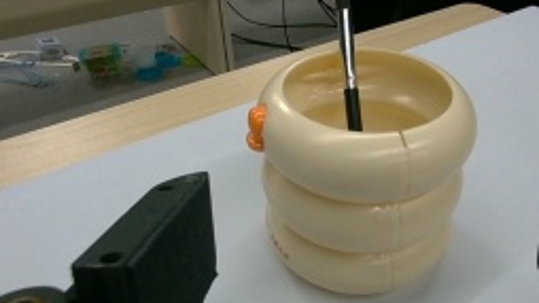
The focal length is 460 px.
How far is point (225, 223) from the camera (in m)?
0.28
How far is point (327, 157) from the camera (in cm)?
18.4
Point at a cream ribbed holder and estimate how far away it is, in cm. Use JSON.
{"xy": [363, 187], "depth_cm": 18.6}
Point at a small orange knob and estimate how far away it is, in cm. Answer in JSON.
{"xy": [259, 111], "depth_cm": 20.6}
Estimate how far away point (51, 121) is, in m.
1.52
